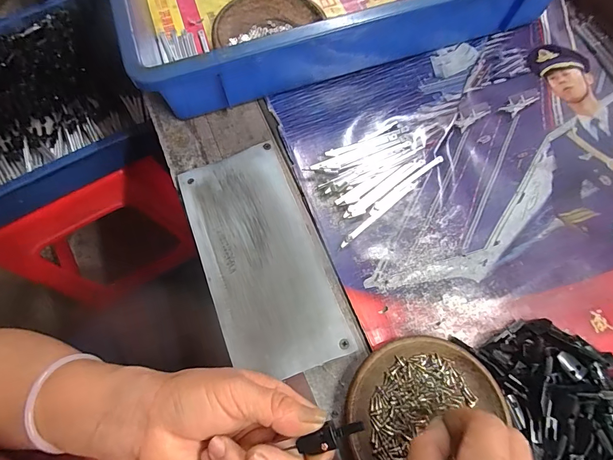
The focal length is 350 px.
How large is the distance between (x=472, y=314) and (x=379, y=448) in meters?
0.127

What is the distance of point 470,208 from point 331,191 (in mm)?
128

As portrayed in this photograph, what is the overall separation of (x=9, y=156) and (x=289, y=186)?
0.456 meters

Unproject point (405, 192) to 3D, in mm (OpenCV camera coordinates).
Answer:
(91, -34, 326)

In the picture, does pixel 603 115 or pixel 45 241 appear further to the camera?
pixel 45 241

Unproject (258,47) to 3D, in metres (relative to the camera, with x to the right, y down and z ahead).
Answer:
(-0.038, -0.145, 0.283)

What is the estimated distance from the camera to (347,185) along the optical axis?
1.069 feet

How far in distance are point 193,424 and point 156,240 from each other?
2.883 ft

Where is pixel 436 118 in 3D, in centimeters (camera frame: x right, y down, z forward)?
(13.0, -11.1, 35.4)

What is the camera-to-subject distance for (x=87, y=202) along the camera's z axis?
1.746 feet

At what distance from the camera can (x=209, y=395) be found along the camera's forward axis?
0.702ft

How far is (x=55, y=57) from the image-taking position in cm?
48.2

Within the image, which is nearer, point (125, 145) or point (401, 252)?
point (401, 252)

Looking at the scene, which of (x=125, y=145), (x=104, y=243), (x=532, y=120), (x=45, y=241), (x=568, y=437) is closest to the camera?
(x=568, y=437)

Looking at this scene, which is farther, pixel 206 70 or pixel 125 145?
pixel 125 145

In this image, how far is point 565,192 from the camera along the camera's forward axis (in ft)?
1.067

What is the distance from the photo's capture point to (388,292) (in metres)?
0.298

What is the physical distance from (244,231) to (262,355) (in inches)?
4.08

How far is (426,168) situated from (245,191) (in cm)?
17.1

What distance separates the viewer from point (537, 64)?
1.228 feet

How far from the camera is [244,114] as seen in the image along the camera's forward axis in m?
0.356

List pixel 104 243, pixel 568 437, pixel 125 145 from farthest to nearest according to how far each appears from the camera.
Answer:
pixel 104 243 → pixel 125 145 → pixel 568 437

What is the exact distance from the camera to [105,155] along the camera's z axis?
47.5 cm
